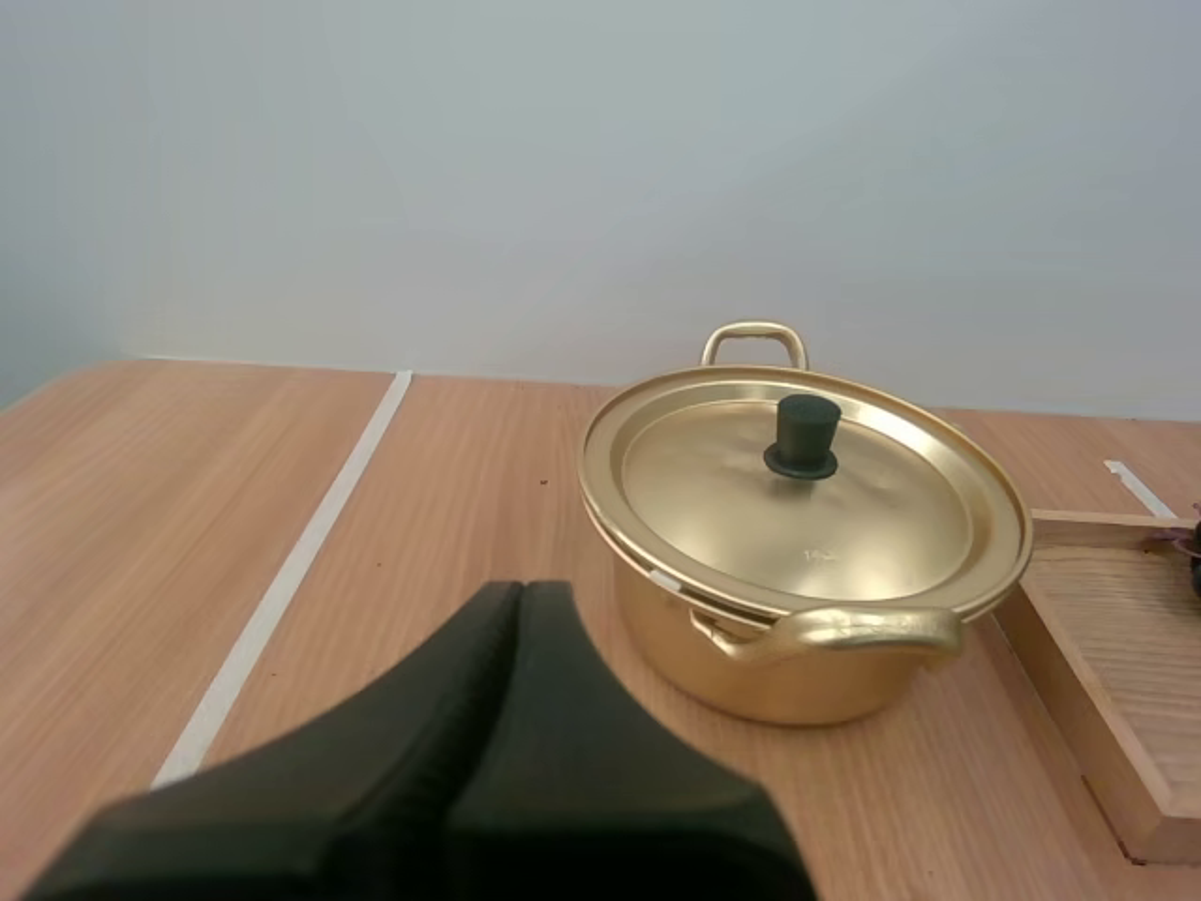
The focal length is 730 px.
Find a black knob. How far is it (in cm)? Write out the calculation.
Position in the image: (807, 417)
Edges: (799, 477), (805, 394)
Apparent span = √((805 - 799)² + (477 - 394)²) = 83 px
Physical span ≈ 3.1 cm
Distance = focal length × physical span / apparent span = 730 × 3.1 / 83 = 27.3 cm
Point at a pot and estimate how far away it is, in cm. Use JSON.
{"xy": [807, 534], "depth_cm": 25.3}
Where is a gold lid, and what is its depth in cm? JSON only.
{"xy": [920, 524], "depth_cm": 26.2}
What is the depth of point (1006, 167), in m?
0.41
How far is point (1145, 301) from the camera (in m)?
0.45
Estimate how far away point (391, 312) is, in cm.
47.1
